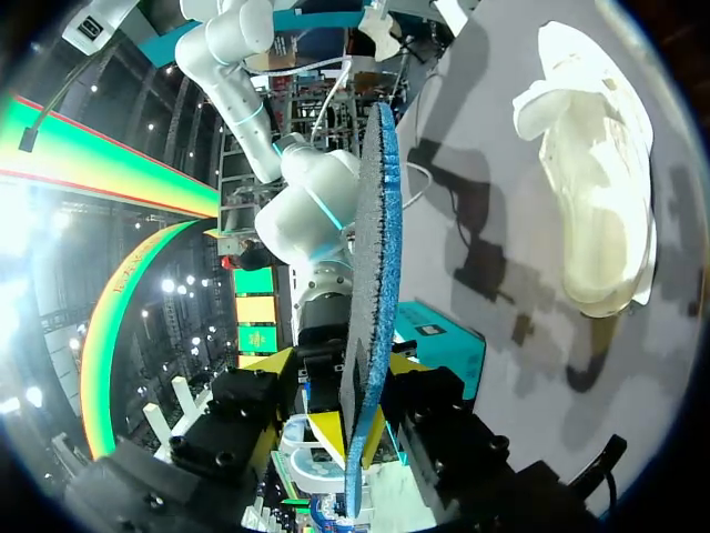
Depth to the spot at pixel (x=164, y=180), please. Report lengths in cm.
Depth: 336.6 centimetres.
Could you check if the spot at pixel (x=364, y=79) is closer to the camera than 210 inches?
Yes.
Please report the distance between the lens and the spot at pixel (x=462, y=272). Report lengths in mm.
About 448 millimetres from the camera.
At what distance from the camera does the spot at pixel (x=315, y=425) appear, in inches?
4.5 inches or so.
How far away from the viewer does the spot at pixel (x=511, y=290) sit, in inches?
About 11.6 inches from the camera.
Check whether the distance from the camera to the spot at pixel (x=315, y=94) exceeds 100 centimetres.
Yes.
